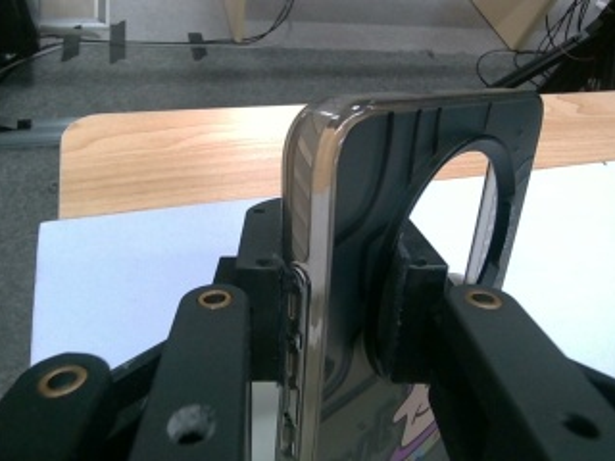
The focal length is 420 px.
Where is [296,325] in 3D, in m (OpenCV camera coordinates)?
(-0.002, 0.019, 0.082)

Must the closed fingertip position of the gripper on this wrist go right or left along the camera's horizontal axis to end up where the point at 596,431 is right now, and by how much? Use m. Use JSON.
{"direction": "right", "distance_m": 0.031}

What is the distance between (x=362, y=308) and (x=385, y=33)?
70.66 inches

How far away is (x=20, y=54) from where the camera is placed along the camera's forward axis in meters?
1.186

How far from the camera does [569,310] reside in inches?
10.31

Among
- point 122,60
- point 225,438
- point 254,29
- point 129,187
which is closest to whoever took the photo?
point 225,438

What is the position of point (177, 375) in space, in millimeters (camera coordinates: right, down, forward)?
(-18, 20, 56)

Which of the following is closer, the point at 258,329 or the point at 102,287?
the point at 258,329

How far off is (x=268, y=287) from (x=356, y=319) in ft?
0.065

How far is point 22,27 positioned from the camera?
1136mm

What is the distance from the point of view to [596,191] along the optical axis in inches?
12.87

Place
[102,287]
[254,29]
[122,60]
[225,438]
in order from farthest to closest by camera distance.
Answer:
1. [254,29]
2. [122,60]
3. [102,287]
4. [225,438]

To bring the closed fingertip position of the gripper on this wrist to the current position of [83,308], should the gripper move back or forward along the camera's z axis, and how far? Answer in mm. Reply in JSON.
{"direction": "forward", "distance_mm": 87}

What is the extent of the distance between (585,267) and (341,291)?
268 millimetres

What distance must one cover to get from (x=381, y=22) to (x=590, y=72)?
0.762 meters

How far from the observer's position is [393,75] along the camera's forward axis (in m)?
1.529

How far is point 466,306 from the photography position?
74 millimetres

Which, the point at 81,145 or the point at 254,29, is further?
the point at 254,29

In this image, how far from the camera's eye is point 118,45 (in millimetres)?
1339

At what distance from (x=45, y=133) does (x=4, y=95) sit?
21.7 cm

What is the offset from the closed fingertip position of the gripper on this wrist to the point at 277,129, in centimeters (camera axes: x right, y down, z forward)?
(-2.5, -8.0, 21.1)

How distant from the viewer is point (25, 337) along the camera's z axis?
0.818 meters

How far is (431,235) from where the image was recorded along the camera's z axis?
270 mm

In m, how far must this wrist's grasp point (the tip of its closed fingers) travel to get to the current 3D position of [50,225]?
0.177

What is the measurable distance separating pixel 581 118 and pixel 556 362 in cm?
43.6

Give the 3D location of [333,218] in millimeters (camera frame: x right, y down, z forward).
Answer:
(4, -2, 73)
